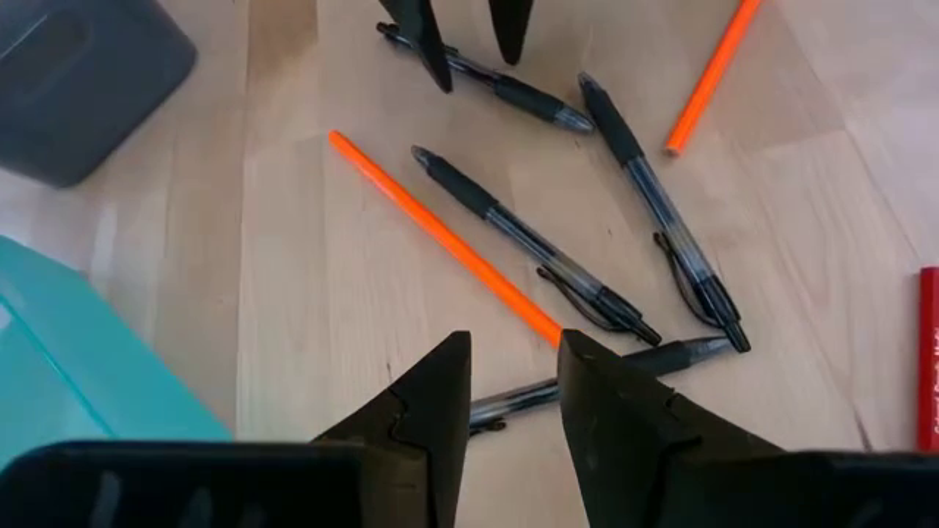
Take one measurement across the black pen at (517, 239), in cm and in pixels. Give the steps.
Actual size ≈ 13.5 cm
Edges: (417, 160), (651, 344)
Size in pixels = √((651 − 417)² + (344 − 160)²) = 298 px
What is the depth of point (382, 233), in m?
0.229
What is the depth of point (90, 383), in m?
0.167
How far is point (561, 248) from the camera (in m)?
0.207
